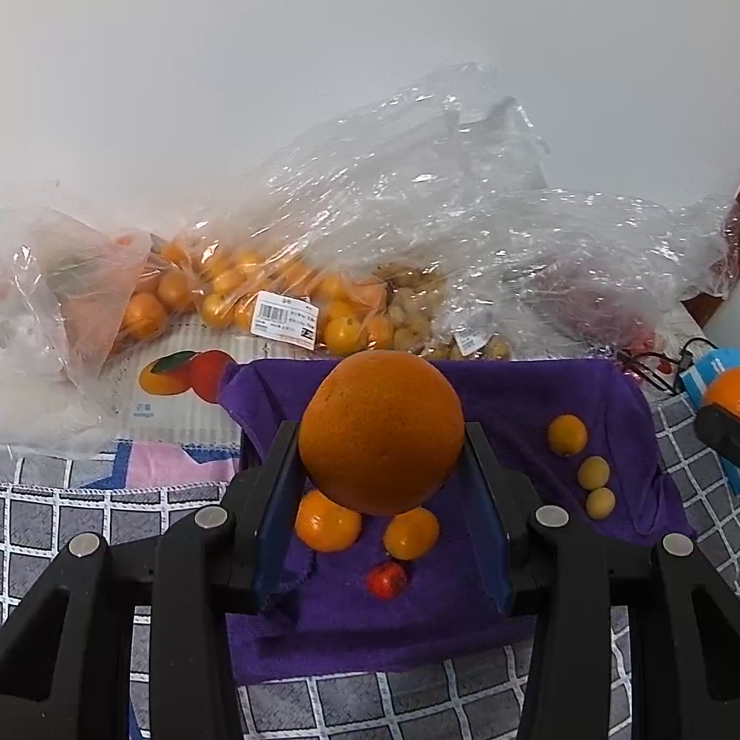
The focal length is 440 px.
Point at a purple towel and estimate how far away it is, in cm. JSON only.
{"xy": [530, 398], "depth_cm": 35.5}
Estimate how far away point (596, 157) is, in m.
0.408
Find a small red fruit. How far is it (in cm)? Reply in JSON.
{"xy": [388, 579], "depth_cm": 22.6}
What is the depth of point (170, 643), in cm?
4.5
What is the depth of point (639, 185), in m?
0.445
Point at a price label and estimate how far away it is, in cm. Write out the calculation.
Location: (285, 322)
Edges: (279, 341), (291, 296)
Apparent size = √((291 − 279)² + (341 − 296)²) = 47 px
Physical size ≈ 3.7 cm
Distance = focal length × physical size / apparent size = 440 × 3.7 / 47 = 34.6 cm
